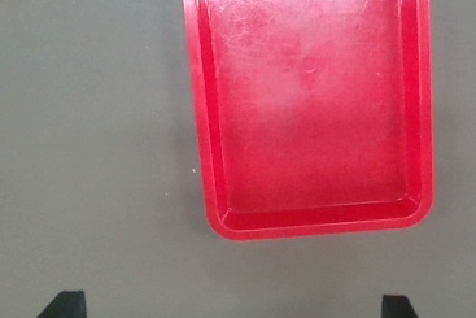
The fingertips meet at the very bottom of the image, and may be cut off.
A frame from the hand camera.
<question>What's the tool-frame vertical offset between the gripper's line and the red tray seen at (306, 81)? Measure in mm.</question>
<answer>59 up</answer>
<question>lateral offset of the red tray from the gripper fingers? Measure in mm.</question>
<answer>55 to the right</answer>
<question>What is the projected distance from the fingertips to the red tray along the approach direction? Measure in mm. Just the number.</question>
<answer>428</answer>
